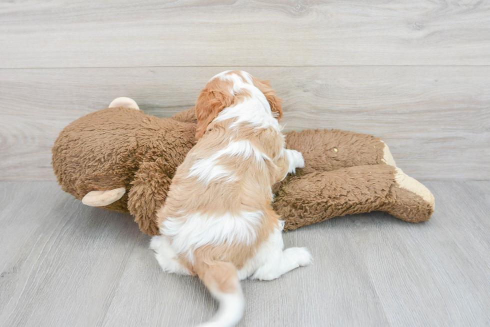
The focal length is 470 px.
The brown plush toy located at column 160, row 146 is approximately 17.2 cm in width.
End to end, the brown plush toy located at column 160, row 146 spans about 51.0 cm.
